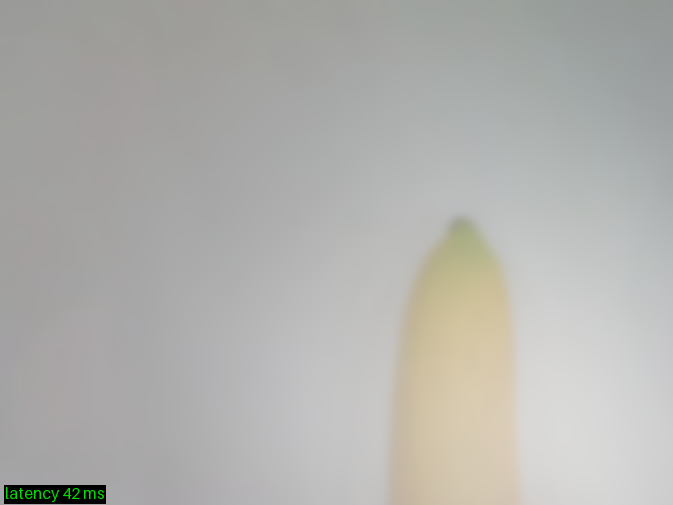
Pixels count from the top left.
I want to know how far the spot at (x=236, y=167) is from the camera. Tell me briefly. Maybe 11.1 inches.
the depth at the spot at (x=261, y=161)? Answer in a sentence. It's 11.1 inches away.
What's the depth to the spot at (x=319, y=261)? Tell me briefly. Estimated at 10.2 inches.
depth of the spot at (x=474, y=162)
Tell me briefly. Roughly 10.8 inches from the viewpoint.
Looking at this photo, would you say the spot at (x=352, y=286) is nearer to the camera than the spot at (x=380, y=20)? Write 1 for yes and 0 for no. 1
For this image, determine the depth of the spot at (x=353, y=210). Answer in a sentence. It's roughly 10.6 inches from the lens.
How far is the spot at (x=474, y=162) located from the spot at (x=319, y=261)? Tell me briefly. Roughly 3.2 inches.
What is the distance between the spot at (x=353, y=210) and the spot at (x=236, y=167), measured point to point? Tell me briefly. About 2.2 inches apart.
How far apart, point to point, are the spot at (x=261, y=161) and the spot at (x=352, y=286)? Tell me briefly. Somewhere around 2.8 inches.
